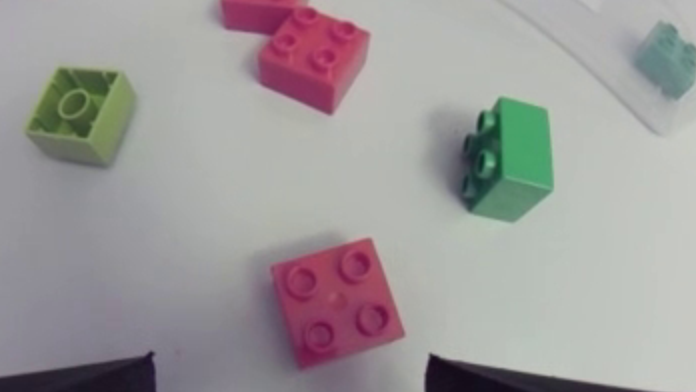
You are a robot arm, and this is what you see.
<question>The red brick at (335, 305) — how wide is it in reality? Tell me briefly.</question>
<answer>I'd put it at 0.032 m.</answer>
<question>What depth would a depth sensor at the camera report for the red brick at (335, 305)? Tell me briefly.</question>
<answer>I'd say 0.129 m.</answer>
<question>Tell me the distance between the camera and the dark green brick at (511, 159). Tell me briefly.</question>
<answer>It's 0.128 m away.</answer>
